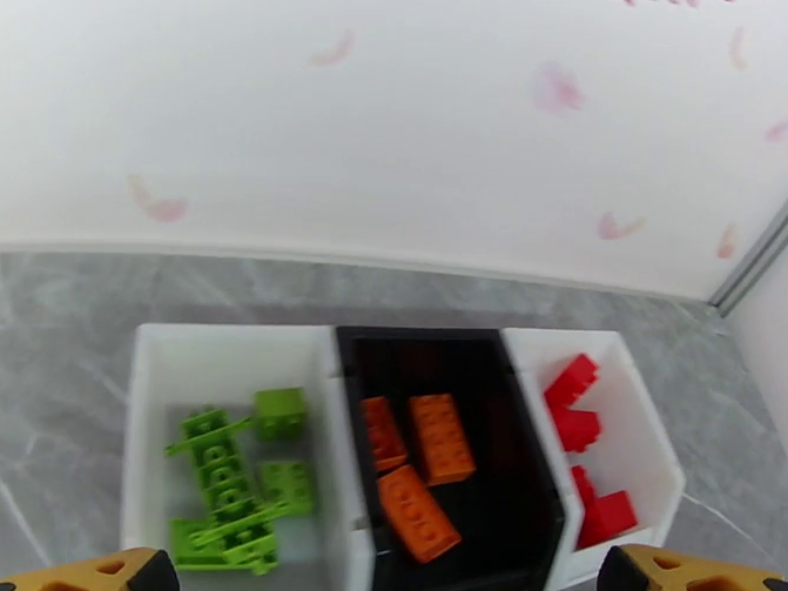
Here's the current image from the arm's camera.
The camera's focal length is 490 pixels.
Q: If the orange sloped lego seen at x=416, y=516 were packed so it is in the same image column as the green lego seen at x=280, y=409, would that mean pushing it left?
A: yes
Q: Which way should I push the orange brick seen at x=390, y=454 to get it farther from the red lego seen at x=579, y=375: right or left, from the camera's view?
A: left
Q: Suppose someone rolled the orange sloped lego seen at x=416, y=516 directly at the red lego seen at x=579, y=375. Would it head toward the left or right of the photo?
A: right
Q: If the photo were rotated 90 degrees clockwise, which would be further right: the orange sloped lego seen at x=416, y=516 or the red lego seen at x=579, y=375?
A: the red lego
